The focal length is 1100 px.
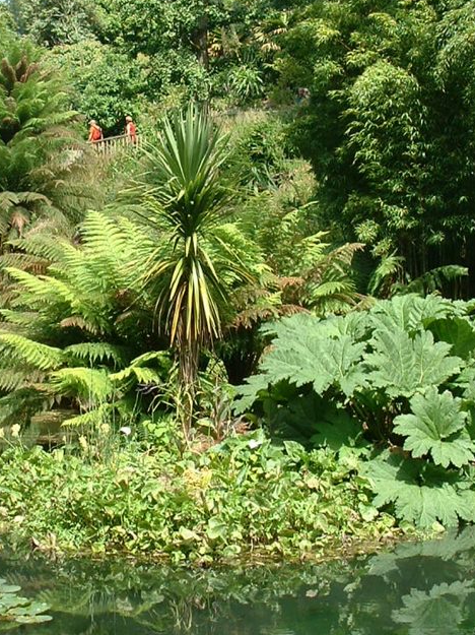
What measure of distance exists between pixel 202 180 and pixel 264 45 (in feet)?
42.1

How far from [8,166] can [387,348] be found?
9.86 metres

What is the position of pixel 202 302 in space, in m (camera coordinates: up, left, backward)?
(0.12, 0.27, -8.44)

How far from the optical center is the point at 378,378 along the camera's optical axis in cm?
726

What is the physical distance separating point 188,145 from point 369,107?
154 inches

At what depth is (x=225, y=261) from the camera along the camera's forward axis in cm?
894

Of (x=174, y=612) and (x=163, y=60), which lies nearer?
(x=174, y=612)

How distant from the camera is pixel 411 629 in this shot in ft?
17.4

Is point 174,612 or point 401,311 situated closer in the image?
point 174,612

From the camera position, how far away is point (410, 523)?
6921 mm

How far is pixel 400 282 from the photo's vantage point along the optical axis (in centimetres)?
1226

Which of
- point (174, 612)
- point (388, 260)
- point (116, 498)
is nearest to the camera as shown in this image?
point (174, 612)

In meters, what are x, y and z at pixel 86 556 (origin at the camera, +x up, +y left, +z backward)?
(-1.41, 0.89, -6.53)

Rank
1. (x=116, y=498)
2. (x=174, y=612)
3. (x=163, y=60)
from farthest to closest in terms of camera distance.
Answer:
(x=163, y=60), (x=116, y=498), (x=174, y=612)

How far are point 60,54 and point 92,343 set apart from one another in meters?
23.2

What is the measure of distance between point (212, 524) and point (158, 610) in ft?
2.83

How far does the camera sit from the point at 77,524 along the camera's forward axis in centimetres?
679

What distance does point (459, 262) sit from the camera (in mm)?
12888

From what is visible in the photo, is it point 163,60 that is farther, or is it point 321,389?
point 163,60

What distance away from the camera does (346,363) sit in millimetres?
7470

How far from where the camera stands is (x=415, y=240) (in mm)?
12502

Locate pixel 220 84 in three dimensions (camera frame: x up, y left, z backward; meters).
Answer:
(3.96, 0.28, -18.77)

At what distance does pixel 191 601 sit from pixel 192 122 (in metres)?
4.21
